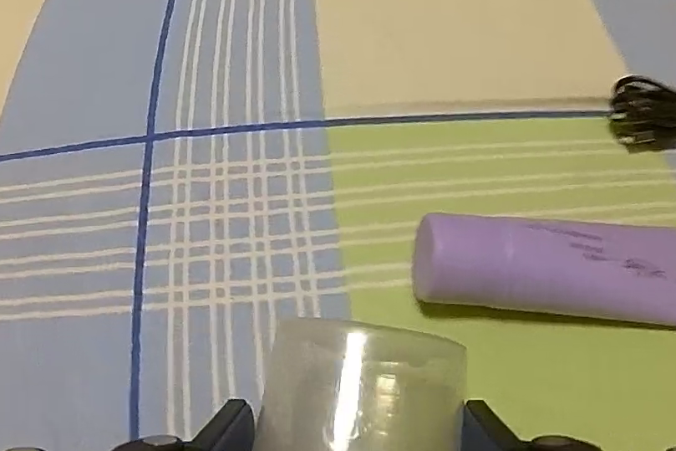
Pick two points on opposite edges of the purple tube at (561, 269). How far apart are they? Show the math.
True span ~ 3.2 cm
Opposite edges: (557, 317), (567, 220)
Span in the image = sqrt((567 - 557)**2 + (317 - 220)**2) = 98 px
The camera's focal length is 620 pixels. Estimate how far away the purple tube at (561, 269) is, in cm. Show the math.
Depth = focal length * true span / span in the image = 620 * 3.2 / 98 = 20.2 cm
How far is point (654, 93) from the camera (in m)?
0.24
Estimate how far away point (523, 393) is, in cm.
19.1
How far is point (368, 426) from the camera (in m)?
0.14
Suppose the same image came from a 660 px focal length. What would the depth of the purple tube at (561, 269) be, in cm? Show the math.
Depth = focal length * true span / span in the image = 660 * 3.2 / 98 = 21.6 cm
